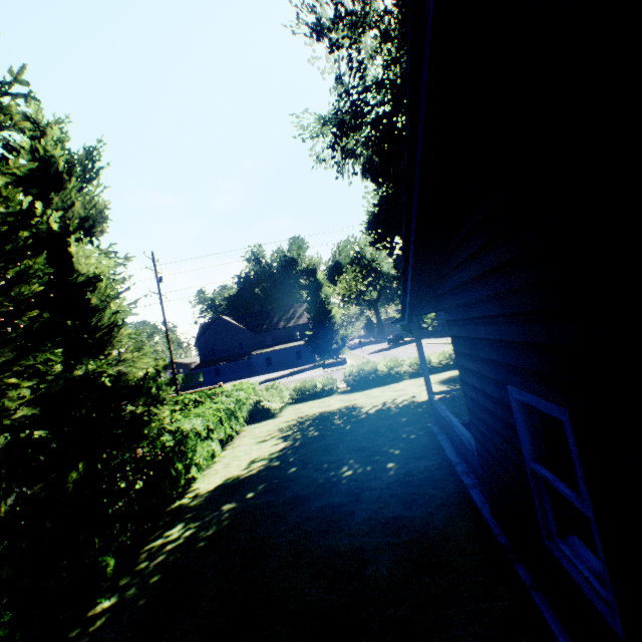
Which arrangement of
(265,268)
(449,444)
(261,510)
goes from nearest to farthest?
(261,510)
(449,444)
(265,268)

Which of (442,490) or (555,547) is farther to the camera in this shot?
(442,490)

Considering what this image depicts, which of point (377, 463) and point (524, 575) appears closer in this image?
point (524, 575)

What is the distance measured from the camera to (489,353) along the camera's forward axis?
12.0 feet

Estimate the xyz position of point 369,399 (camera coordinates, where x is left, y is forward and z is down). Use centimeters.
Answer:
(-249, 1641, 402)

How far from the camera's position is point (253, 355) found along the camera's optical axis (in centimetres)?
5188

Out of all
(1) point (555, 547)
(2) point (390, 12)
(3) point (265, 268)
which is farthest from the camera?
(3) point (265, 268)

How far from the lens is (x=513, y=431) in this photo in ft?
11.3

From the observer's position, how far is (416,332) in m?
10.1

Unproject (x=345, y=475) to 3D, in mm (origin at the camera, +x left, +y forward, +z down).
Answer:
(-626, 8172, 3945)

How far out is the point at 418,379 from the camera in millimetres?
19016

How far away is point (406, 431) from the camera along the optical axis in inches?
413

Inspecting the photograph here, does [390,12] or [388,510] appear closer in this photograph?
[388,510]

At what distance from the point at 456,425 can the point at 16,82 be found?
12.0 meters

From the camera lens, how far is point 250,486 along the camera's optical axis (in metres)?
8.80

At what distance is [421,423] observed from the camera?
10961 mm

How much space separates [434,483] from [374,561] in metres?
2.54

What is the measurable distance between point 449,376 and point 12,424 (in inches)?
696

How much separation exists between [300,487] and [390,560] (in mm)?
3577

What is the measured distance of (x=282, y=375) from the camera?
135 ft

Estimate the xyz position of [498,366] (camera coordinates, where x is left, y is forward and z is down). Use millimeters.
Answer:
(-1907, 3457, 492)

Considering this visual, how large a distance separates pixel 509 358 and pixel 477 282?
2.90 ft

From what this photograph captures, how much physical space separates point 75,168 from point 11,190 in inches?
173
